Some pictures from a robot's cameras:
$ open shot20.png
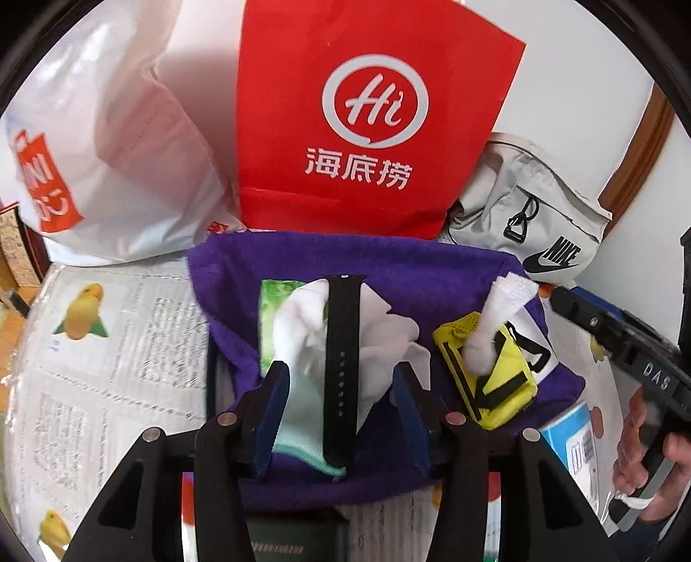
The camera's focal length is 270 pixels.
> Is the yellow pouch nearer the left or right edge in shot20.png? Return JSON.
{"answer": "right"}
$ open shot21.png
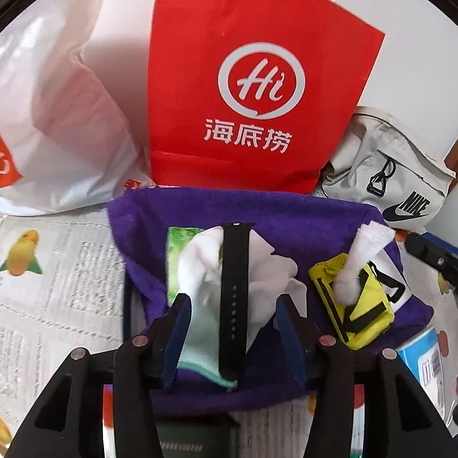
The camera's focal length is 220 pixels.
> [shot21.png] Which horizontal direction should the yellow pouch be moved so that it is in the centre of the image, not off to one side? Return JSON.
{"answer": "left"}
